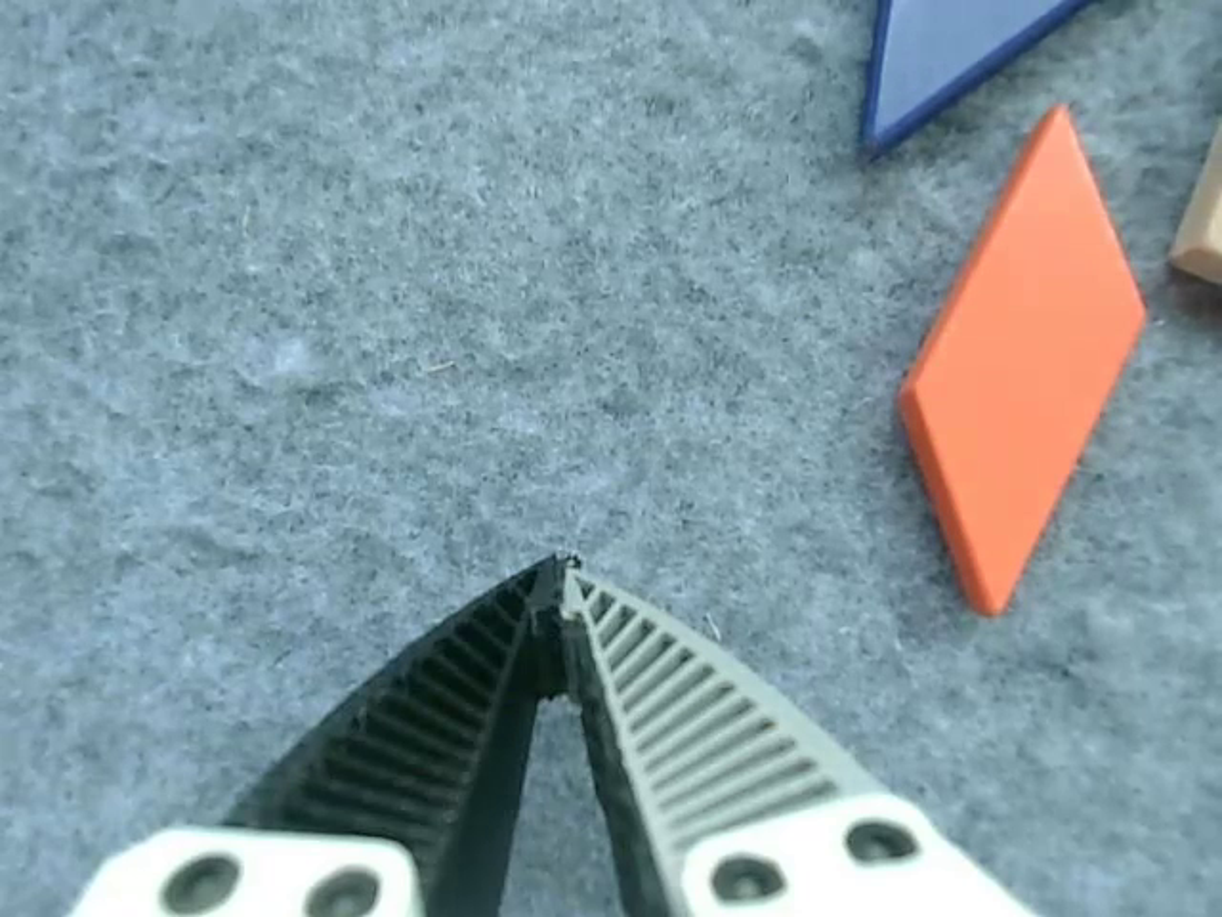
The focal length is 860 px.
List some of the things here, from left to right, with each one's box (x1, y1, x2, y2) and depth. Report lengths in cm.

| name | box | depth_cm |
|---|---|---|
| blue block | [863, 0, 1092, 153] | 12.7 |
| orange diamond block | [899, 107, 1144, 615] | 12.2 |
| beige wooden block | [1170, 126, 1222, 285] | 12.3 |

